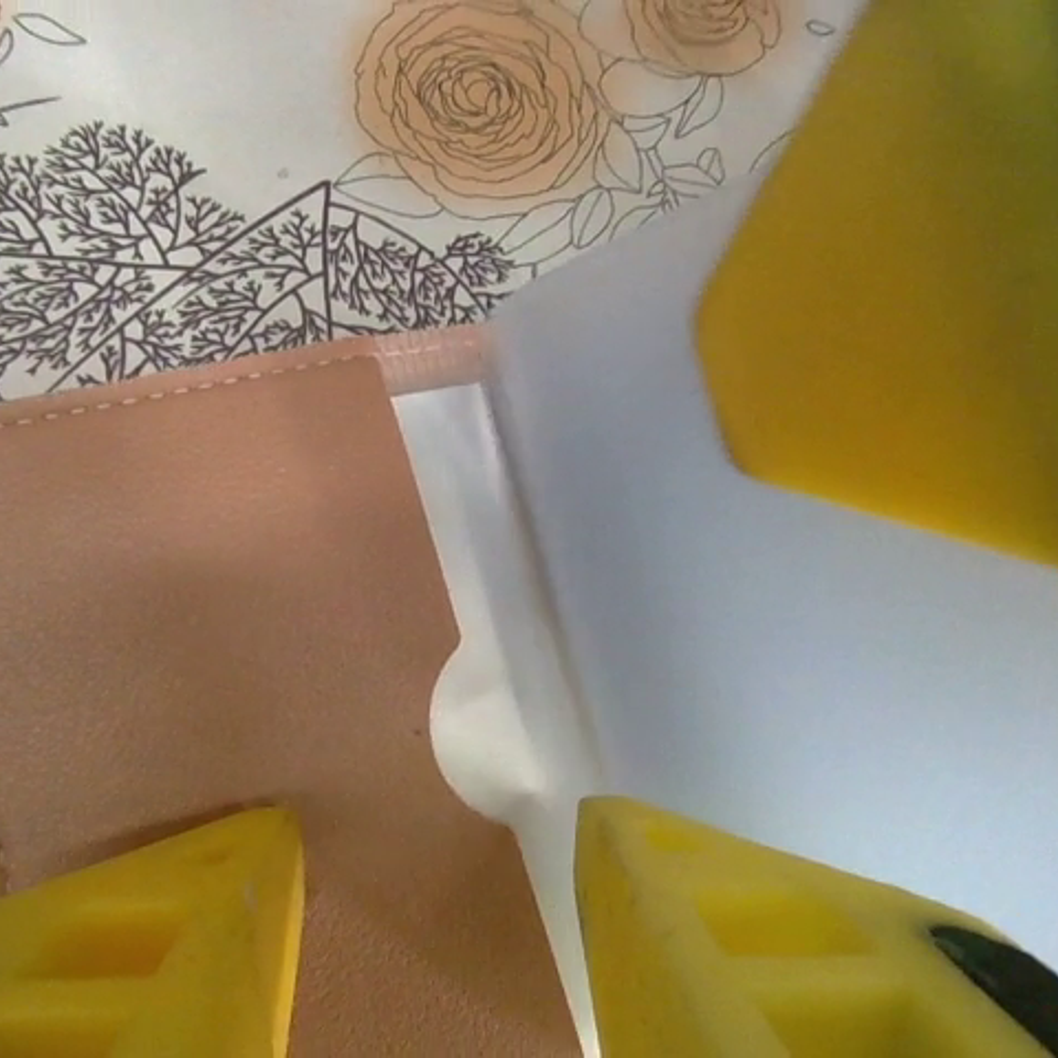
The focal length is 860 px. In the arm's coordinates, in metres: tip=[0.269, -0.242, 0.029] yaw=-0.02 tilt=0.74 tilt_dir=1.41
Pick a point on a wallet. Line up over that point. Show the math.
Wallet: pixel (184, 618)
Spot straight below the gripper: (433, 840)
Gap right in the image ≈ -0.028 m
Gap up in the image ≈ 0.024 m
Image right, in the arm's axes = (cos(yaw), sin(yaw)) = (cos(-0.02), sin(-0.02)) = (1.000, -0.020)
Image up, in the arm's axes = (-sin(yaw), cos(yaw)) = (0.020, 1.000)
Move = gap right * image right + gap up * image up = -0.028 * (1.000, -0.020) + 0.024 * (0.020, 1.000) = (-0.028, 0.025) m
New position = tip + move = (0.269, -0.242) + (-0.028, 0.025) = (0.241, -0.217) m
Distance to move = sqrt((-0.028)^2 + 0.025^2) = 0.038 m
Lined up to begin with (within 0.02 m)? 0.038 >= 0.02, so no
